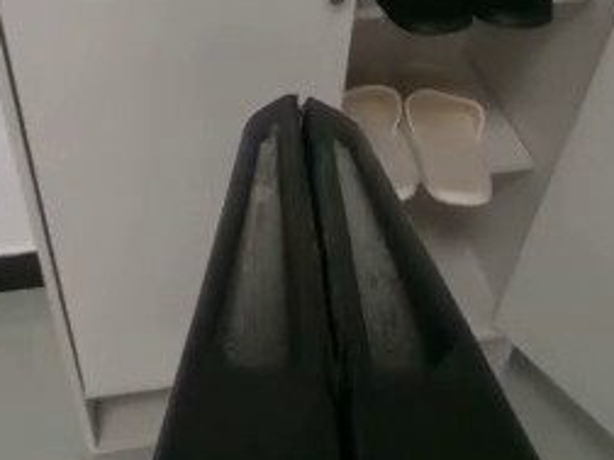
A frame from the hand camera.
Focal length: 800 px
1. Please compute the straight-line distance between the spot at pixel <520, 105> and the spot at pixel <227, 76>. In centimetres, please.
about 43.7 centimetres
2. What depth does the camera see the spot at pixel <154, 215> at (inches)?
about 28.6 inches
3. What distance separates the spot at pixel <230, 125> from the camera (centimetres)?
about 66.7 centimetres
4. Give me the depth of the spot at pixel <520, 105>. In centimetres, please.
about 93.6 centimetres
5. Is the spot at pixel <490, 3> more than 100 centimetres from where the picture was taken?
no
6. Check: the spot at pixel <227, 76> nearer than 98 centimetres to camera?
yes
